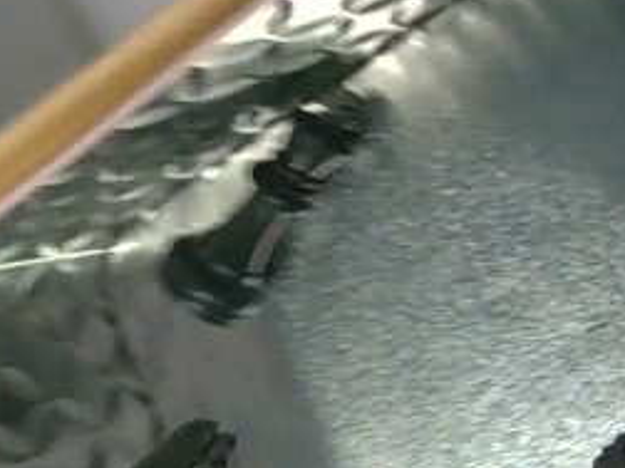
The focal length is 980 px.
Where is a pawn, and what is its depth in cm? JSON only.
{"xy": [221, 268], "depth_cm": 17.5}
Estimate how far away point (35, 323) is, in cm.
17.5
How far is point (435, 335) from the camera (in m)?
0.168
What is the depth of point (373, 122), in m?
0.173
